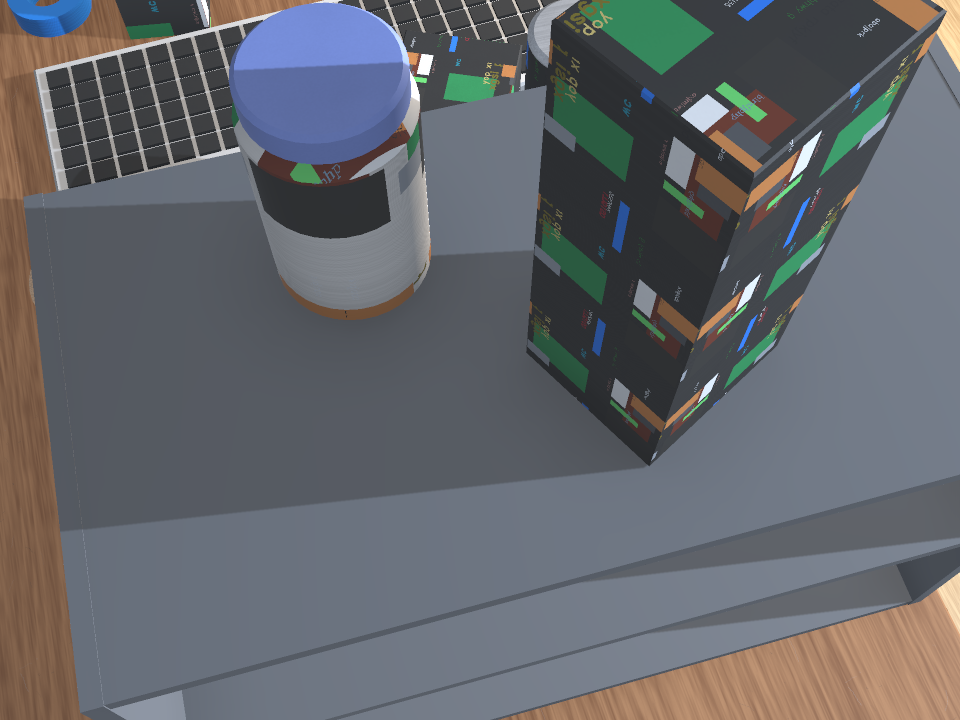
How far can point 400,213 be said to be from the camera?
409mm

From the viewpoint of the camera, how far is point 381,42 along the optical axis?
1.231 feet

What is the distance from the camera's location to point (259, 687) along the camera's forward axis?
1.741ft

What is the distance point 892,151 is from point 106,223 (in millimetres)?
345

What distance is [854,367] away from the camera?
0.46 meters

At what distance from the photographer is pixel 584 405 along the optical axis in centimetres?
44.6

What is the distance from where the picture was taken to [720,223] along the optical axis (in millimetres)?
291

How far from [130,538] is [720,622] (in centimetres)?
38.5

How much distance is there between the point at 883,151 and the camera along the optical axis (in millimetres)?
503

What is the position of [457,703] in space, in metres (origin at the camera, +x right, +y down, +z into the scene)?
(-0.013, 0.199, 0.657)

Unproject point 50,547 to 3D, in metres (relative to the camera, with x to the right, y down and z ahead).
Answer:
(-0.268, 0.117, 0.708)

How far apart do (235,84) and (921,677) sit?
1.753 feet

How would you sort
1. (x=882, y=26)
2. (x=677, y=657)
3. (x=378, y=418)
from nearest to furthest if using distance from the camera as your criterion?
(x=882, y=26) < (x=378, y=418) < (x=677, y=657)

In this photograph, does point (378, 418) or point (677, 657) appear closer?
point (378, 418)

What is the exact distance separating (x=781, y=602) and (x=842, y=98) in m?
0.47

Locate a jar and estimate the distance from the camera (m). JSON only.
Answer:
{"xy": [334, 156], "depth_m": 0.366}

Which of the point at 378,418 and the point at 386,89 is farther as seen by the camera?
the point at 378,418

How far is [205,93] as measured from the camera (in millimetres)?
847
